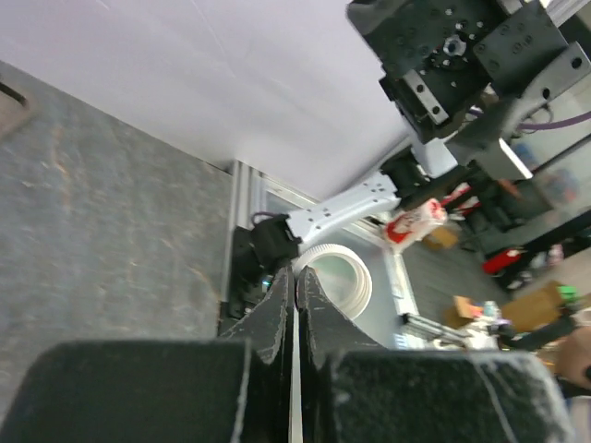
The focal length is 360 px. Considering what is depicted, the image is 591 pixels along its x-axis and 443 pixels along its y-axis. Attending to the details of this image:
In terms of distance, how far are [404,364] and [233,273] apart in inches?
25.22

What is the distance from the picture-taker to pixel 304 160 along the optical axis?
89.0cm

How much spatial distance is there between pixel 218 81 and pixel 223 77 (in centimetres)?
1.2

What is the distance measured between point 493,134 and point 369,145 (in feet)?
2.228

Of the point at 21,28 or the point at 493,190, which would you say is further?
the point at 493,190

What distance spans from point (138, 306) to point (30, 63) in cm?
49.5

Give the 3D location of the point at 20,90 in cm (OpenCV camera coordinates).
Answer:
(-46.8, -22.1, 59.9)

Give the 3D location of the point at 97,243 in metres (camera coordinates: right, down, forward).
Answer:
(-0.305, 0.030, 0.540)

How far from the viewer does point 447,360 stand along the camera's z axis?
0.036m

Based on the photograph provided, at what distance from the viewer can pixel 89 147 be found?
62.7 centimetres

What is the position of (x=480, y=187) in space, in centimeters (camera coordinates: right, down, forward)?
(179.5, -35.2, 359.1)

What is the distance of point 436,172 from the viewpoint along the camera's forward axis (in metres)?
0.584

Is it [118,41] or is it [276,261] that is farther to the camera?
[118,41]

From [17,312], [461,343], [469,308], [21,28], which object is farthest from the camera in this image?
[469,308]

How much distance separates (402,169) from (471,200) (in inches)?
139.90

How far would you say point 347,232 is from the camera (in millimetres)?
1008

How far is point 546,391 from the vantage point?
1.33 inches

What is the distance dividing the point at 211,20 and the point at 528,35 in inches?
21.53

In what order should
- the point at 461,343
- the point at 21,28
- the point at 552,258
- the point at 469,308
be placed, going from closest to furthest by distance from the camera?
1. the point at 21,28
2. the point at 461,343
3. the point at 469,308
4. the point at 552,258

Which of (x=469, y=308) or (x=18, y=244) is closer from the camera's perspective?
(x=18, y=244)

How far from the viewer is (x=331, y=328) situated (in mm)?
80

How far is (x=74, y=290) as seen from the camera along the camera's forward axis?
48.3cm

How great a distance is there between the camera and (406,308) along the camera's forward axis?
0.975m
